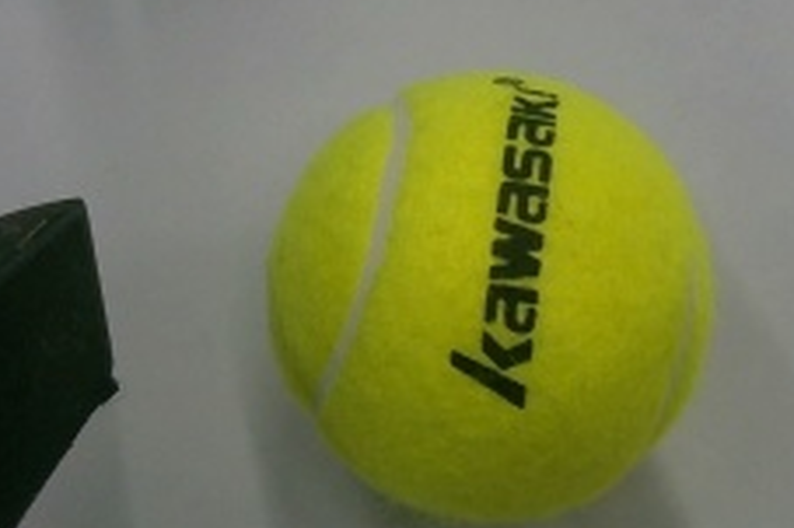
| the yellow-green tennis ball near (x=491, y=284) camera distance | 88 millimeters. |
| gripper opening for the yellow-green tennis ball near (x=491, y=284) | 60 millimeters. |
